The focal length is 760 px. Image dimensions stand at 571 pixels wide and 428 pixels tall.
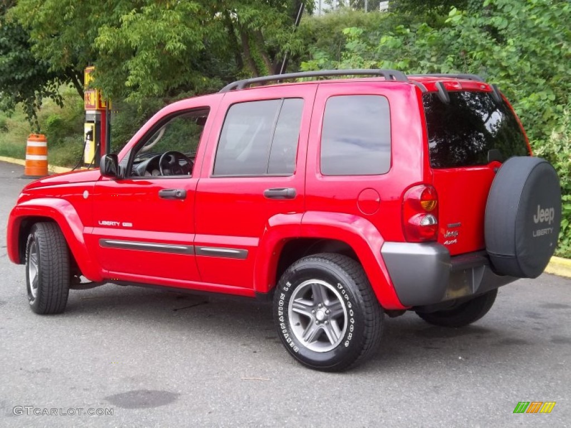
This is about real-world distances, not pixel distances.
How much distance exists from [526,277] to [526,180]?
23.5 inches

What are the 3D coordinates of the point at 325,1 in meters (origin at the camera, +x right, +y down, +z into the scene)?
(1.79, -9.38, 33.59)

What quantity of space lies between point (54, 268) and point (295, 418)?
295cm

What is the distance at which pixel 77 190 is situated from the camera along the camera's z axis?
20.0 feet

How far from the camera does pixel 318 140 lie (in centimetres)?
483

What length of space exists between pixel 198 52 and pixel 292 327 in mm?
12531

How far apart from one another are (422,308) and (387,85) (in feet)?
4.60

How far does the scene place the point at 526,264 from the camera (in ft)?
15.2

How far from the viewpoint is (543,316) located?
6348 mm

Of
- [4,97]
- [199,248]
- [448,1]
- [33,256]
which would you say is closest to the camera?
[199,248]

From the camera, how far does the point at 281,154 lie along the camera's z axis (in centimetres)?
501

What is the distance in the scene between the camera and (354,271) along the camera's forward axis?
15.2 ft

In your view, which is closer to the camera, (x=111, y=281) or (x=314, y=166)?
(x=314, y=166)

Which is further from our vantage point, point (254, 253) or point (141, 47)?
point (141, 47)

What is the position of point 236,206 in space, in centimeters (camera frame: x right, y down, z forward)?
(-33, -5, 511)

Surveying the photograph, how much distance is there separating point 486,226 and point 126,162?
277 centimetres

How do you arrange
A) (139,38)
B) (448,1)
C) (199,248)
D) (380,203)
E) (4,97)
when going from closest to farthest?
(380,203)
(199,248)
(139,38)
(448,1)
(4,97)

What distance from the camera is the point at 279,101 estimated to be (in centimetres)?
514

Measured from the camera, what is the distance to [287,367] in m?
4.91

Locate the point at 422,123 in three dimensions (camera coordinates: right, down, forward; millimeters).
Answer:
(809, -530, 4469)

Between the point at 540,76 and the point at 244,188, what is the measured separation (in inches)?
256

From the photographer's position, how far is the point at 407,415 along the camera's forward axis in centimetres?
404

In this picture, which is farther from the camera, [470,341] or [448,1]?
[448,1]
